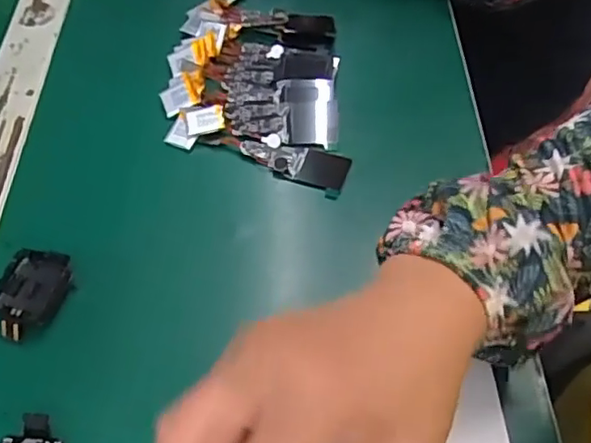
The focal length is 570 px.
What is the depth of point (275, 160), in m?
0.36
